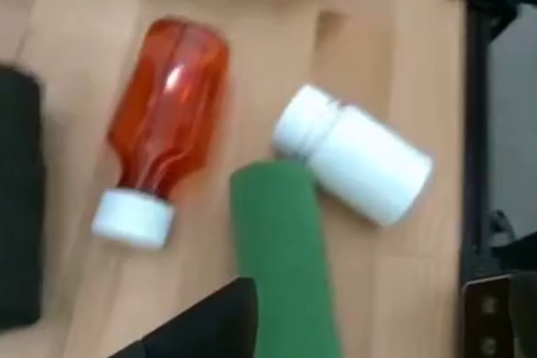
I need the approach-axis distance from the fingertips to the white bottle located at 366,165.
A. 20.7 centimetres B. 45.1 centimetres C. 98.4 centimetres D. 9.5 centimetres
D
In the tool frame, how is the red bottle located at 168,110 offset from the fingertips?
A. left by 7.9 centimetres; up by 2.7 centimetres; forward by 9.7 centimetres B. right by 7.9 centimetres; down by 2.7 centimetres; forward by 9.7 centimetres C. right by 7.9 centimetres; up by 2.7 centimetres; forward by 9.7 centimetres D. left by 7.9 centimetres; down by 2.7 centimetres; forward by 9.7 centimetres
A
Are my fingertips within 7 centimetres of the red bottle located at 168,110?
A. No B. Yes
A
